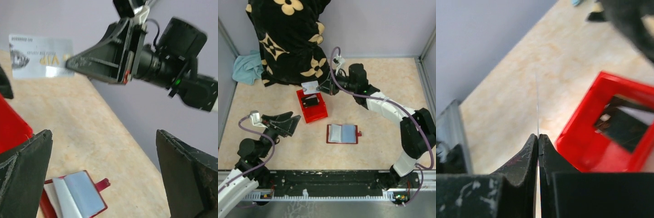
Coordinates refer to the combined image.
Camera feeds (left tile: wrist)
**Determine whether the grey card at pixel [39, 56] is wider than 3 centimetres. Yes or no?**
Yes.

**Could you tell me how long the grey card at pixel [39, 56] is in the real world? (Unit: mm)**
83

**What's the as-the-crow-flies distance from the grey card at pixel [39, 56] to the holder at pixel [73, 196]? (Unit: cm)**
29.0

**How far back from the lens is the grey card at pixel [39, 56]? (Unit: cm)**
25.9

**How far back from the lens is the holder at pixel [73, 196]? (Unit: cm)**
40.5

